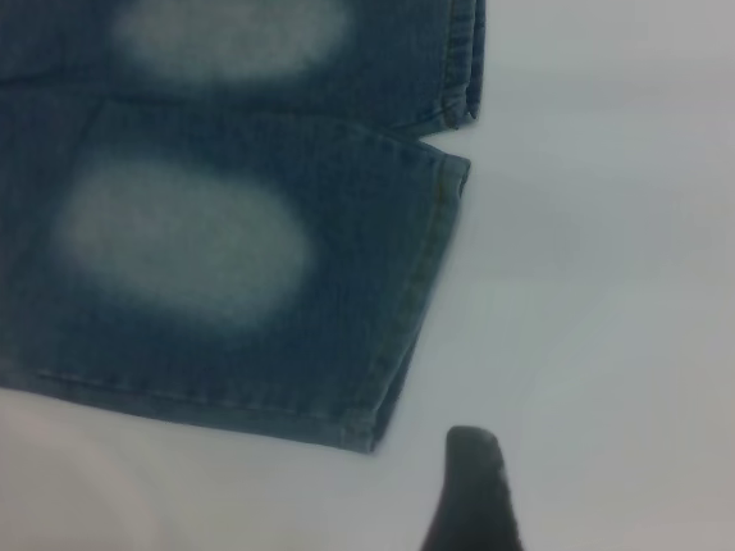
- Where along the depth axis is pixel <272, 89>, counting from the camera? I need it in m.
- Pixel <272, 89> sits about 0.532 metres away.
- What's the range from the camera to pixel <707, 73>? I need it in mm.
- Approximately 479 millimetres.
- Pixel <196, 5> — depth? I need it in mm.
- That's 571 millimetres.
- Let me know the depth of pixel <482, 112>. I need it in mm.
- Somewhere near 499 millimetres.
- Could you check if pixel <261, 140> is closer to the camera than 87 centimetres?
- yes
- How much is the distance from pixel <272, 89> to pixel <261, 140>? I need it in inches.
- The distance is about 1.8 inches.
